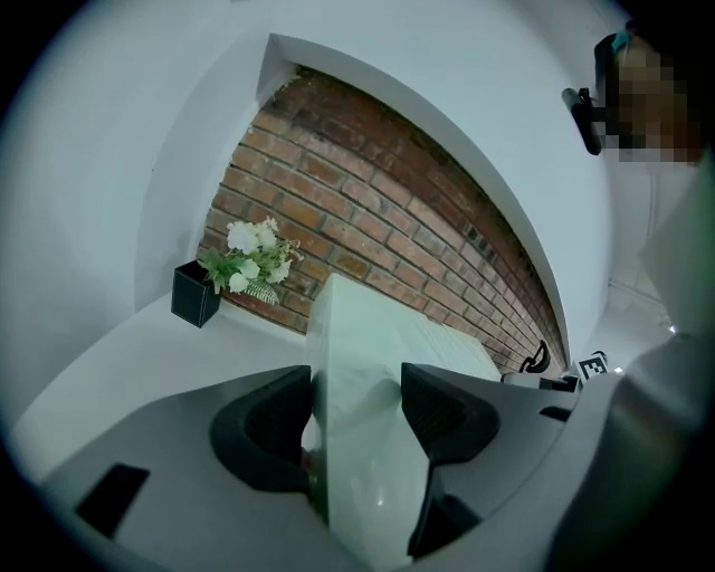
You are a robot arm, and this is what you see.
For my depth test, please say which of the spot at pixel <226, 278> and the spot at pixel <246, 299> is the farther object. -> the spot at pixel <246, 299>
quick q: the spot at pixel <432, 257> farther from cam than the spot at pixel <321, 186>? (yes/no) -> yes
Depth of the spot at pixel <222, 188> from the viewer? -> ~342mm
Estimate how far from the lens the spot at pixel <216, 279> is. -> ~282mm
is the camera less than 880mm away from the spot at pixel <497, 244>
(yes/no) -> yes
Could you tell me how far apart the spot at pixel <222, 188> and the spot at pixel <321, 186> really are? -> ~269mm
